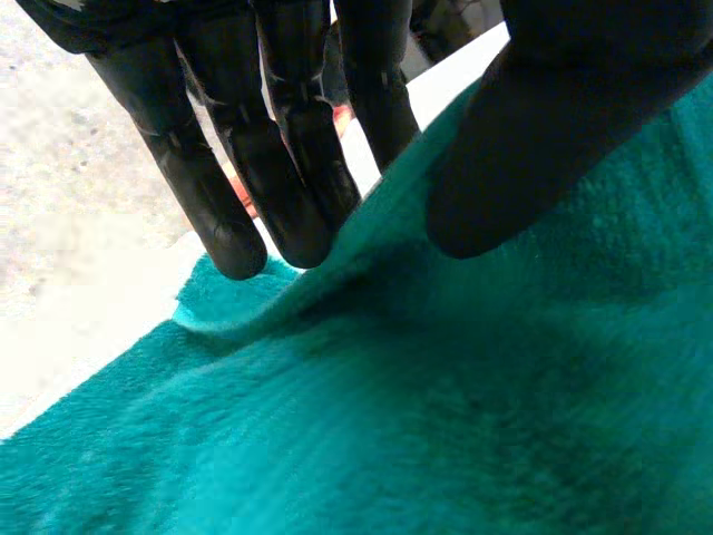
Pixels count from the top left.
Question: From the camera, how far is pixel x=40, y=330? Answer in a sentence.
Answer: It's roughly 64.0 centimetres from the lens.

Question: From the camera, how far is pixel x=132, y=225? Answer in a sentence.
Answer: It's roughly 80.5 centimetres from the lens.

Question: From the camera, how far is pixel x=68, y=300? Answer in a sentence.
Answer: It's roughly 68.2 centimetres from the lens.

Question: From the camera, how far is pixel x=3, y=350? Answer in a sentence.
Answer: It's roughly 59.9 centimetres from the lens.

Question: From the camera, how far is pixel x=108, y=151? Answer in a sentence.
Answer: It's roughly 81.7 centimetres from the lens.

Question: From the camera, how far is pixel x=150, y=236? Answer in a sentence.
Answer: It's roughly 82.8 centimetres from the lens.

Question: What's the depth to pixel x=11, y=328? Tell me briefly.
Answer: Approximately 61.4 centimetres.

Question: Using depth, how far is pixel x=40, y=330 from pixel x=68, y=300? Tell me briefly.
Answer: Estimated: 6.1 centimetres.

